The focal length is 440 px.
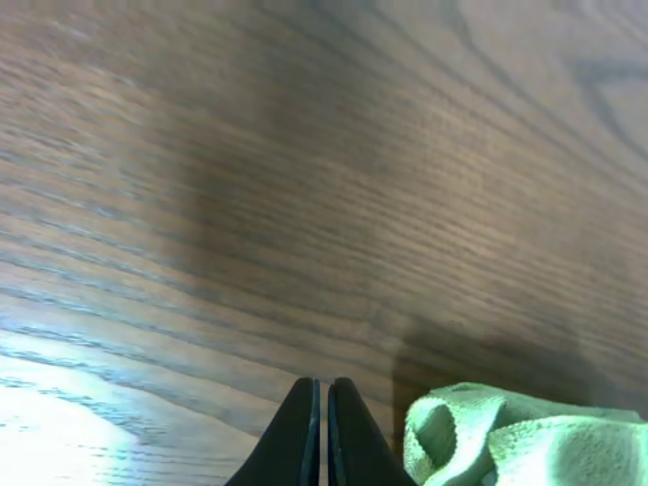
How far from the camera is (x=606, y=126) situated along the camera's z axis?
0.281 metres

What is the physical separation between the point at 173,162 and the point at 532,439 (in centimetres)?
19.4

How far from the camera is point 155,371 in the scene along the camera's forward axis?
0.598 feet

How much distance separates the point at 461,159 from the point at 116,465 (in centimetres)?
21.8

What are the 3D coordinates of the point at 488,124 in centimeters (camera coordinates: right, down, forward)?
(9.2, -6.7, 24.7)

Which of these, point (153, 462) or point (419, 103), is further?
point (419, 103)

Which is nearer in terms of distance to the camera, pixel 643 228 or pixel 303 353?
pixel 303 353

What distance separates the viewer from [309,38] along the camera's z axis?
209mm

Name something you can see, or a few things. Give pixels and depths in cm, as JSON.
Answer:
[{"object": "cloth", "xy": [533, 446], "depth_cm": 18.8}]

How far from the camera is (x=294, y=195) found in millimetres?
205

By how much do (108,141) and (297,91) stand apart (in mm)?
86

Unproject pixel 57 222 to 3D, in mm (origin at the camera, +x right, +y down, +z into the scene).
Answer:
(-105, -8, 170)

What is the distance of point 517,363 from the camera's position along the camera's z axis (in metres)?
0.252

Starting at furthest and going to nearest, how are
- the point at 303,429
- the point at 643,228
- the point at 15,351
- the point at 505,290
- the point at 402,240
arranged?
the point at 643,228
the point at 505,290
the point at 402,240
the point at 15,351
the point at 303,429

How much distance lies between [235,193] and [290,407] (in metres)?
0.132

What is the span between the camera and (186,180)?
188 millimetres

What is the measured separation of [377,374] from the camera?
0.220 metres

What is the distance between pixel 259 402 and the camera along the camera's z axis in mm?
198
